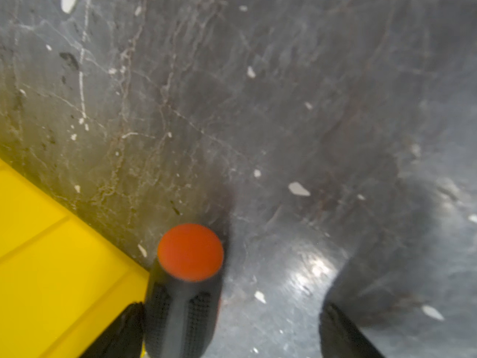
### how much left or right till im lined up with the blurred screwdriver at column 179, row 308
left by 0.017 m

